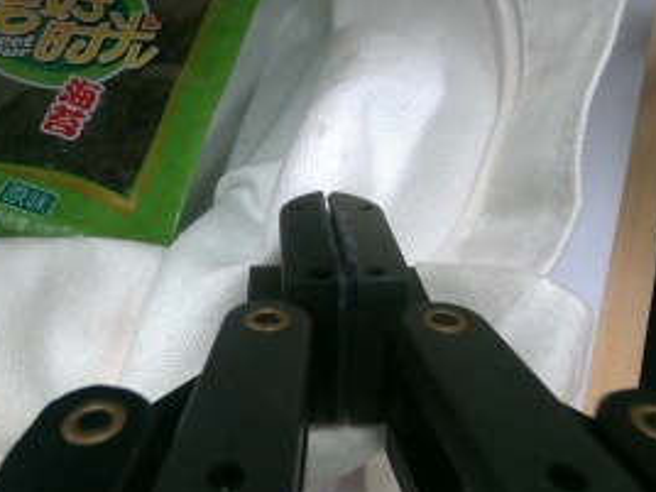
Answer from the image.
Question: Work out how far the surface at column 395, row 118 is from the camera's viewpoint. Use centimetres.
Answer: 14.5 cm

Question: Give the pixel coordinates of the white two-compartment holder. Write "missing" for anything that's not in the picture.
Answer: missing

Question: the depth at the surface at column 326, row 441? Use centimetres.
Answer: 8.6 cm

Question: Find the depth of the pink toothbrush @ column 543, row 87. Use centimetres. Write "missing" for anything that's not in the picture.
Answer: missing

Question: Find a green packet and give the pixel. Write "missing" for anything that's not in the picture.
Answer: column 28, row 94

